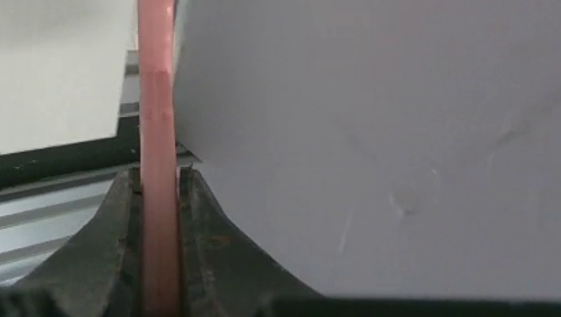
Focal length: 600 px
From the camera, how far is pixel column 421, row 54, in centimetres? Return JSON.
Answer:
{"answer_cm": 30.5}
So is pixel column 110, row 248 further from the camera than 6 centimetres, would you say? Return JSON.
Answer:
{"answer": true}
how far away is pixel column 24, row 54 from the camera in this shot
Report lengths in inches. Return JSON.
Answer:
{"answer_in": 12.1}
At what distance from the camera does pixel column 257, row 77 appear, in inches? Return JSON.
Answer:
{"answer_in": 15.2}
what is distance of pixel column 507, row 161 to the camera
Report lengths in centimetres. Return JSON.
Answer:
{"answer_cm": 28.9}
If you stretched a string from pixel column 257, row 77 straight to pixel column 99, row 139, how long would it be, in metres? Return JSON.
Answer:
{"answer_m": 0.113}
